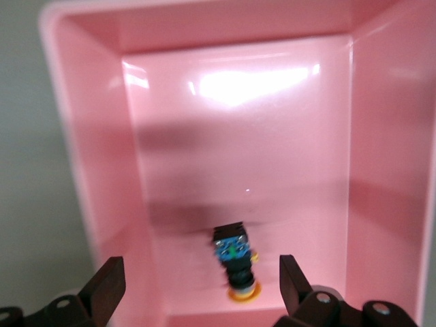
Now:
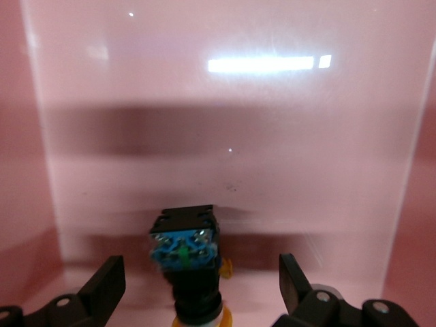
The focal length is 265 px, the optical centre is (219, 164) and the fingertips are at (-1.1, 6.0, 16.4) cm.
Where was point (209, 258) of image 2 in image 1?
[246, 250]
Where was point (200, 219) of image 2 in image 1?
[238, 230]
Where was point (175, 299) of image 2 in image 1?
[228, 275]
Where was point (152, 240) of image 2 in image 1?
[214, 244]
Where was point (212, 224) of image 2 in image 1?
[244, 232]
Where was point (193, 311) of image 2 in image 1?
[239, 282]
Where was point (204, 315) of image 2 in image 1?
[245, 283]
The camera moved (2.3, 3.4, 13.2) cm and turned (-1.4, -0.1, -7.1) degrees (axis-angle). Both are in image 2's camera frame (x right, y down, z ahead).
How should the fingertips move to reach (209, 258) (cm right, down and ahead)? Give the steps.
Same point in image 1: (246, 250)
Lens distortion: small
Corrected for the turn = (246, 250) rotated by (1.4, 0.1, 7.1) degrees = (236, 246)
Disparity in x = 236 - 209 = 27 px
Pixels from centre = 236 - 219 = 17 px
Depth = (focal length × move right - pixels from centre × move ahead) / disparity = (265 × 2.3 - 17 × 13.2) / 27 = (609.5 - 224.4) / 27 = 385.1 / 27 = 14.3 cm
Right of the camera = (x - centre x) × depth / focal length = (209 - 219) × 14.3 / 265 = -0.5 cm
Down from the camera = (y - centre y) × depth / focal length = (258 - 164) × 14.3 / 265 = 5.1 cm
Offset = (right, down, depth) - fingertips = (-0.5, 5.1, 14.3) - (-1.1, 6.0, 16.4) = (0.6, -0.9, -2.1) cm
Would closing now pinch that exact spot? maybe
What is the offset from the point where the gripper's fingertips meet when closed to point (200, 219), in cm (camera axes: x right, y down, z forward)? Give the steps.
Same point in image 1: (238, 230)
Lens distortion: small
Corrected for the turn = (238, 230) rotated by (1.4, 0.1, 7.1) degrees = (230, 225)
Disparity in x = 230 - 200 = 30 px
Pixels from centre = 230 - 219 = 11 px
Depth = (focal length × move right - pixels from centre × move ahead) / disparity = (265 × 2.3 - 11 × 13.2) / 30 = (609.5 - 145.2) / 30 = 464.3 / 30 = 15.5 cm
Right of the camera = (x - centre x) × depth / focal length = (200 - 219) × 15.5 / 265 = -1.1 cm
Down from the camera = (y - centre y) × depth / focal length = (219 - 164) × 15.5 / 265 = 3.2 cm
Offset = (right, down, depth) - fingertips = (-1.1, 3.2, 15.5) - (-1.1, 6.0, 16.4) = (0.0, -2.8, -0.9) cm
Would closing now pinch that exact spot? no
